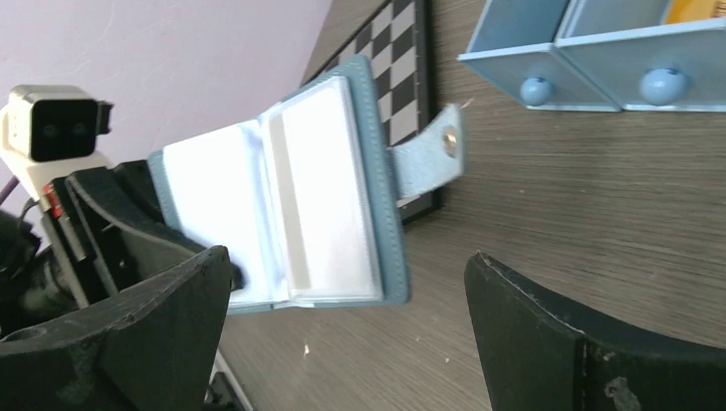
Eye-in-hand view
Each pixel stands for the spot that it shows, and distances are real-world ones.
Between point [703, 208] and point [10, 286], the distance is 42.1 cm.
Looking at point [633, 185] and point [182, 33], the one further back is point [182, 33].
The z-distance from the camera to point [391, 202] is 16.9 cm.
